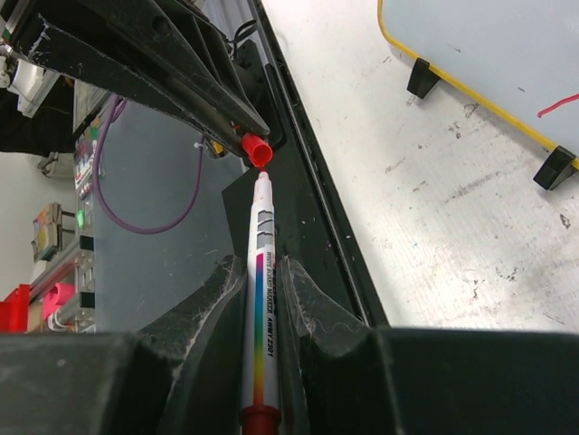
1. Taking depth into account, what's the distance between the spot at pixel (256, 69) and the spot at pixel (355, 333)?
Approx. 51.8cm
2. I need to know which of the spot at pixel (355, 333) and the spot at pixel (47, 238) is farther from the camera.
The spot at pixel (47, 238)
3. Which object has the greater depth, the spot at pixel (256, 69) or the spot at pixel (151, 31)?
The spot at pixel (256, 69)
